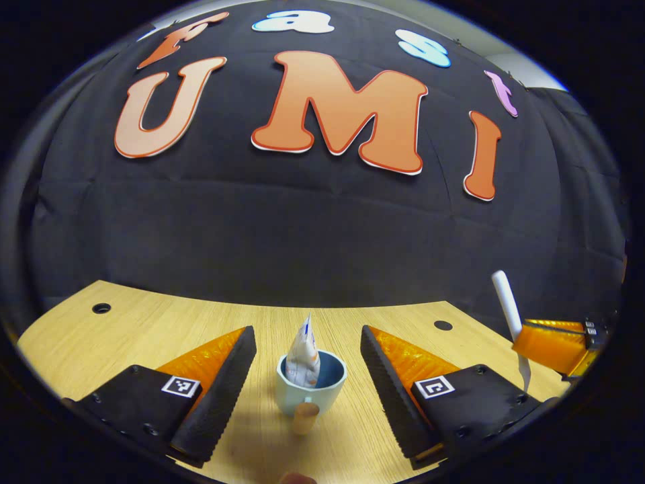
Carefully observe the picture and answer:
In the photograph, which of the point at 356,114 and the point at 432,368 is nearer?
the point at 432,368

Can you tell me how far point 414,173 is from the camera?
435mm

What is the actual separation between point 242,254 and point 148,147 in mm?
368

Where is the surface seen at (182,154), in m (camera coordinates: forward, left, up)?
(0.344, 0.287, 0.210)

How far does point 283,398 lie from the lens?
0.615ft

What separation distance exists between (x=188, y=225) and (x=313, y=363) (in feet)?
1.298

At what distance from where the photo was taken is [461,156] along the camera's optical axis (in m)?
0.433

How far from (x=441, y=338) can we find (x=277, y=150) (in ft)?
1.978

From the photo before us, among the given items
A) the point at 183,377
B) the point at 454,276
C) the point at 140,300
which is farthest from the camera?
the point at 454,276

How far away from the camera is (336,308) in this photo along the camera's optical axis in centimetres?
52.6

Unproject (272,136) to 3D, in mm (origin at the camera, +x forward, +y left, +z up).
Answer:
(367, 94, 235)

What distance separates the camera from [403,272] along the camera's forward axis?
0.522 meters

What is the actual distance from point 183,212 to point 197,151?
0.496 feet

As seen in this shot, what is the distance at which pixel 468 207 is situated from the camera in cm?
49.0

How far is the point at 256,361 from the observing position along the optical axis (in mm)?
302

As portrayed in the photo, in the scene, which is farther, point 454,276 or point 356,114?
point 454,276

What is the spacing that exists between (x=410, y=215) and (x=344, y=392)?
16.96 inches

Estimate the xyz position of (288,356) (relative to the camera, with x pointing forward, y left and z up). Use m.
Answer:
(0.191, 0.033, -0.134)

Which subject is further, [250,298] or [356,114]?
[250,298]

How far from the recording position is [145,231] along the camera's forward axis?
0.379m

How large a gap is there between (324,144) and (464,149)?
380 mm

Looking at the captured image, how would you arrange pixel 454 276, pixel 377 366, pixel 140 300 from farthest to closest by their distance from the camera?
pixel 454 276
pixel 140 300
pixel 377 366

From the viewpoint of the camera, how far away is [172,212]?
380mm
